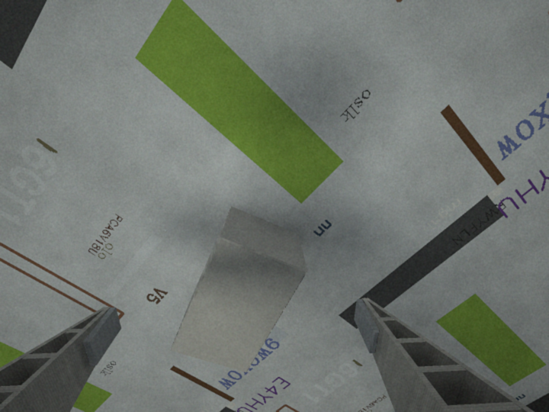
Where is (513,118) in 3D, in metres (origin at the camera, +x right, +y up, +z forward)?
(0.143, 0.052, 0.148)

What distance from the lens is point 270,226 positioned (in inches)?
6.31

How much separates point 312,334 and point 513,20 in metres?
0.24

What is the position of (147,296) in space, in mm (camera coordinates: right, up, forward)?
(-95, -67, 185)

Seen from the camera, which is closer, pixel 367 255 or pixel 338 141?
pixel 338 141

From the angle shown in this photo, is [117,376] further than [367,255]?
Yes

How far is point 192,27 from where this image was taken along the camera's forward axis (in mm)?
127

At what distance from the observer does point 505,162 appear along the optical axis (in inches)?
6.21

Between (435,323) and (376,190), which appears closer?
(376,190)

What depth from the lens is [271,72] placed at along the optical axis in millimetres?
135

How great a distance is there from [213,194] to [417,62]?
0.14 m

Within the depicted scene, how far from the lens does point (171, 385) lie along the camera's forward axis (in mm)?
220

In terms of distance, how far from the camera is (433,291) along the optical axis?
192mm

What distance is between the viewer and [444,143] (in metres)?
0.15

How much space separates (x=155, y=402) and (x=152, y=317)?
0.10 meters

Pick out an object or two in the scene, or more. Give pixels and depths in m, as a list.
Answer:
- box (241,291): 0.132 m

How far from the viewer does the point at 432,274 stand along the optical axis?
7.34 inches

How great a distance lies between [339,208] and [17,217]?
209 millimetres
